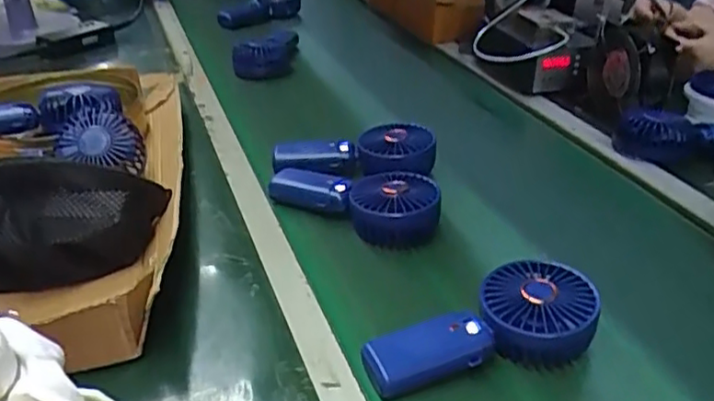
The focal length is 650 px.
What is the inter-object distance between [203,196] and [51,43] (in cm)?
48.7

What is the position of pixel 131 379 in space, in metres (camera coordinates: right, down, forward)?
(-0.162, 0.129, 0.468)

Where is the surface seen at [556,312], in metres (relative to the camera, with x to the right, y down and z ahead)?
(0.150, 0.084, 0.489)

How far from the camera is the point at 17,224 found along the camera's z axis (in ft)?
1.676

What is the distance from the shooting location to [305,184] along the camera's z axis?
0.666 meters

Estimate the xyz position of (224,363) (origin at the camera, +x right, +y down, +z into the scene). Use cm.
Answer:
(-9.7, 11.9, 47.3)

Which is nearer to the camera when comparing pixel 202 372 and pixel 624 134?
pixel 202 372

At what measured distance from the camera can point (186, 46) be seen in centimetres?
100.9

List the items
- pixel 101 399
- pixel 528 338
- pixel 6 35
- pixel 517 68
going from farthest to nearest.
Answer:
pixel 6 35 → pixel 517 68 → pixel 528 338 → pixel 101 399

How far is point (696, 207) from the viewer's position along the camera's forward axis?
0.689 meters

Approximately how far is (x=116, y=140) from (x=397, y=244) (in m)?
0.299

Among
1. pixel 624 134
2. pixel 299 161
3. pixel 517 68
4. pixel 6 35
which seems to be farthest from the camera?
pixel 6 35

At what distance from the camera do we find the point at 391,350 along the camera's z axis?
477 millimetres

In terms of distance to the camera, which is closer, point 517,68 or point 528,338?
point 528,338

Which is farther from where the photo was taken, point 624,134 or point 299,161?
point 624,134

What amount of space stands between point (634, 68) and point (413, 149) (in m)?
0.322

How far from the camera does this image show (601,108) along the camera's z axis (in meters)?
0.939

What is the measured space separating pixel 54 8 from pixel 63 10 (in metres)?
0.020

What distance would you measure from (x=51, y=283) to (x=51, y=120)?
9.57 inches

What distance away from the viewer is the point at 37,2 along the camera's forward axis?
1.045 metres

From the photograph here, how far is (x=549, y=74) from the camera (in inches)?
36.26

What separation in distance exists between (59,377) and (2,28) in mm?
893

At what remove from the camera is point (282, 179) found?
67.8cm
